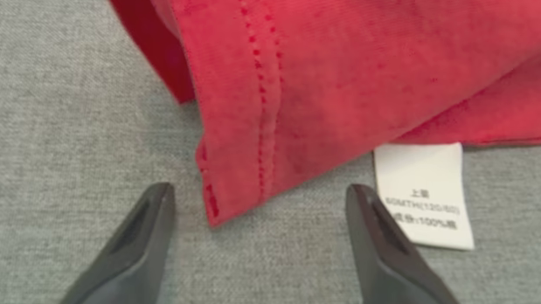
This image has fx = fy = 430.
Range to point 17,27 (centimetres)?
about 13.1 centimeters
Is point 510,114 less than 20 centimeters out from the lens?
yes
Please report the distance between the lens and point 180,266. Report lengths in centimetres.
about 10.0 centimeters
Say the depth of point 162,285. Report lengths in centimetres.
about 9.7 centimeters
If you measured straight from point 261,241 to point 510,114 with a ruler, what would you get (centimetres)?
about 9.1 centimeters
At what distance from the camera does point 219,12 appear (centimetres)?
about 8.8 centimeters
